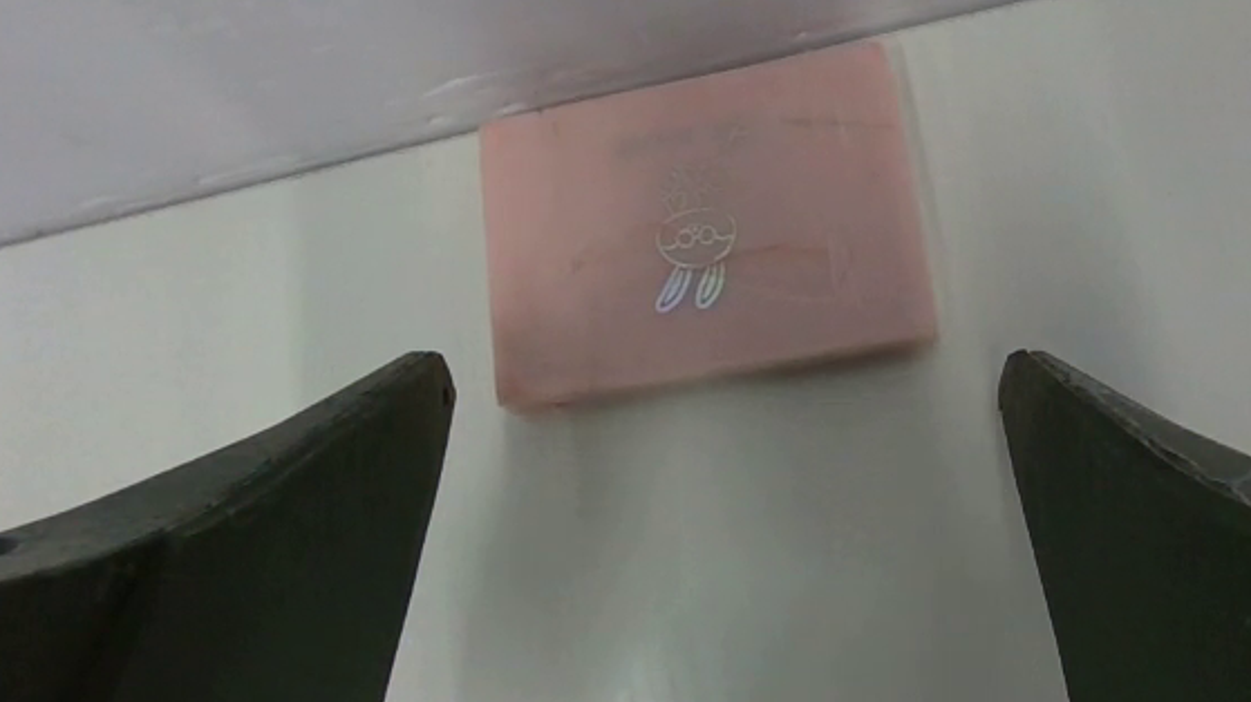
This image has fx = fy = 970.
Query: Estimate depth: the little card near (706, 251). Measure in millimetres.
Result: around 154 millimetres
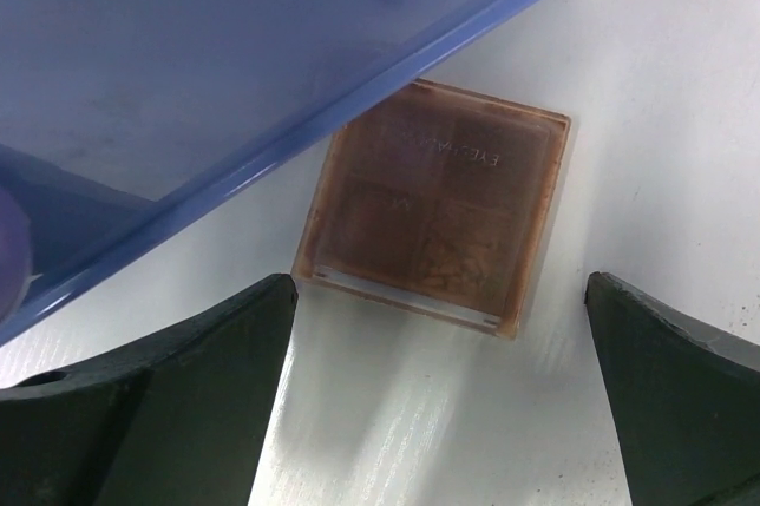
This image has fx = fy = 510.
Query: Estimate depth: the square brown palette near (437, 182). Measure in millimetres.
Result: around 157 millimetres
